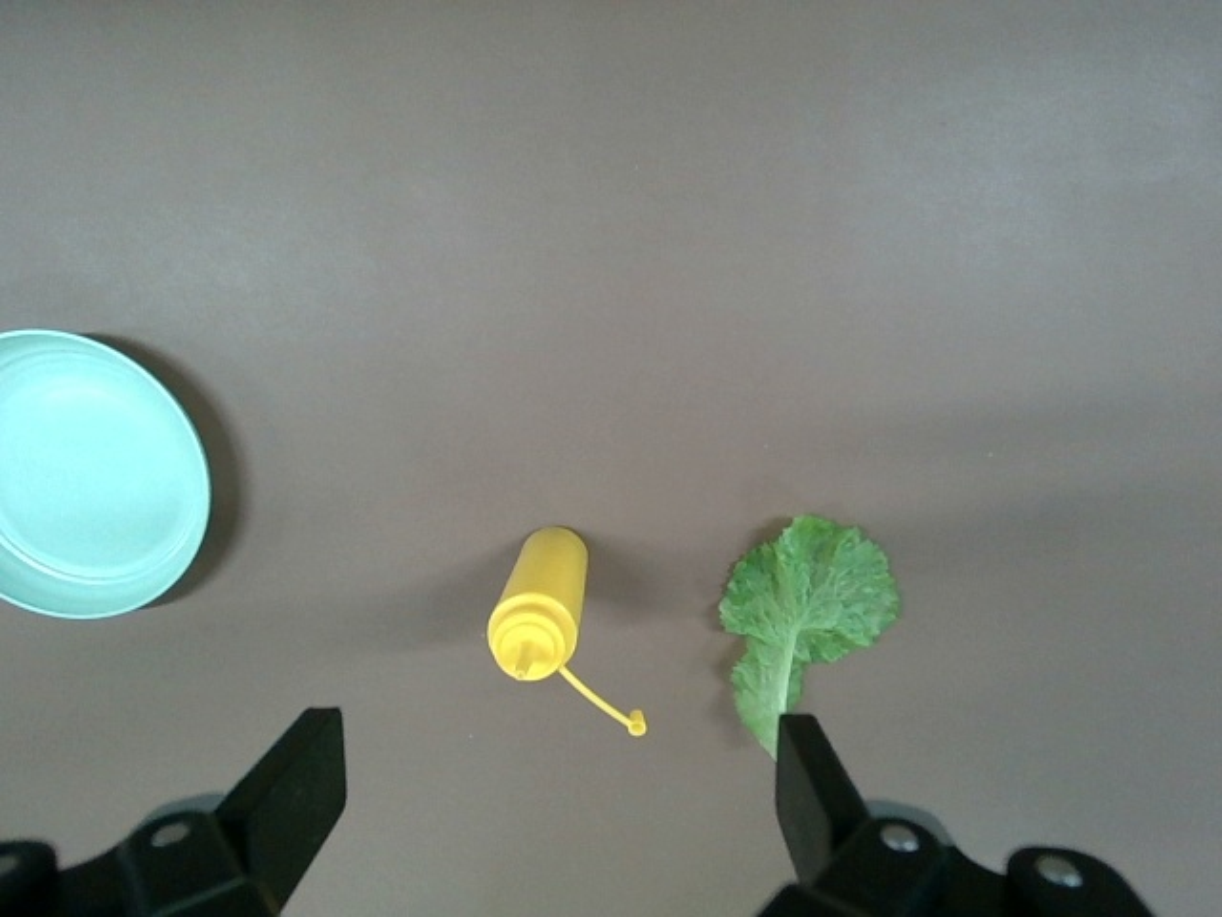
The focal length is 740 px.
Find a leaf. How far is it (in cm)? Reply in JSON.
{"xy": [812, 597], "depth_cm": 50.9}
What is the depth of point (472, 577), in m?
0.527
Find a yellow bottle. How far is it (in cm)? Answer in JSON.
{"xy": [537, 616], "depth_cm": 37.9}
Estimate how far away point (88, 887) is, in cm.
10.1
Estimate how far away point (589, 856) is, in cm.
57.4
